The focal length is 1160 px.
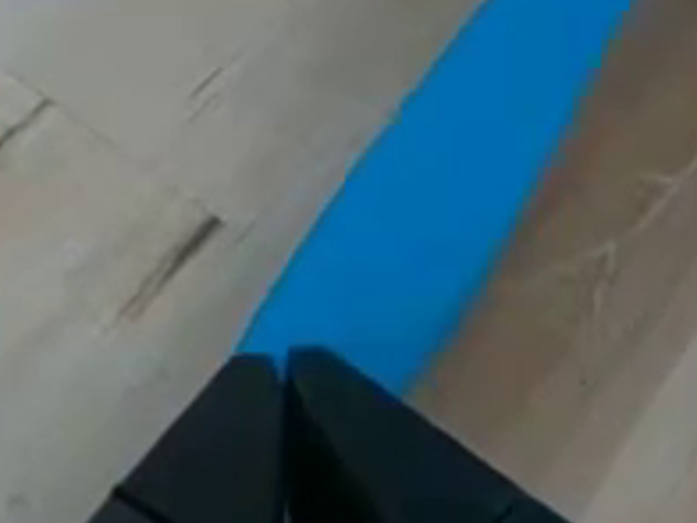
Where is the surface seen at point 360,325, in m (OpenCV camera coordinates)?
(0.001, 0.007, 0.123)

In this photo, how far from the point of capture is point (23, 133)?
13.5 cm

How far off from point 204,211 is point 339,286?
20 mm

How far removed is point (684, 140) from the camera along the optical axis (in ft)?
0.49

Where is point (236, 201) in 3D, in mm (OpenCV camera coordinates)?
(-13, -7, 134)

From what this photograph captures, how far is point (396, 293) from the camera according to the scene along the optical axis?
125 millimetres

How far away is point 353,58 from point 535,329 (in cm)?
4.2

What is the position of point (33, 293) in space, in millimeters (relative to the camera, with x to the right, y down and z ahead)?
(-35, 4, 125)

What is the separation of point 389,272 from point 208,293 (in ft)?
0.07

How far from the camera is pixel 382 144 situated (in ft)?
0.44

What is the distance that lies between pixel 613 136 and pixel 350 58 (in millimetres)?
34

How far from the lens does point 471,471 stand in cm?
8.2

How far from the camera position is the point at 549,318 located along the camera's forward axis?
0.13 meters

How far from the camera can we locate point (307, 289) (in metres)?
0.12

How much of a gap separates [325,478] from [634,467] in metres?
0.05

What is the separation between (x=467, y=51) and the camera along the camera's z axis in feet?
0.46

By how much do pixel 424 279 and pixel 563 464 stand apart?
2.4 centimetres

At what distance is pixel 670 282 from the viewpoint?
0.14 m
